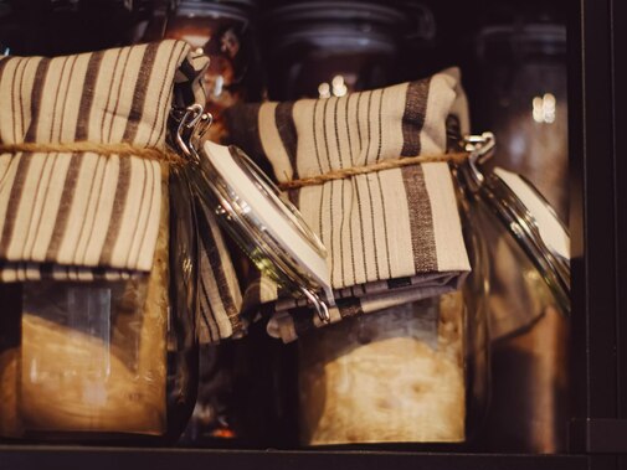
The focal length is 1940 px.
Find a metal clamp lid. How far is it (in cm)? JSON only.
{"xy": [255, 213], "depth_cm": 102.3}
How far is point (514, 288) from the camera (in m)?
1.209
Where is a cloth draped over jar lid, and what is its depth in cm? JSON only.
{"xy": [369, 207], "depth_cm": 109.0}
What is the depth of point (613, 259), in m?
1.075
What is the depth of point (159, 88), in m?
1.052
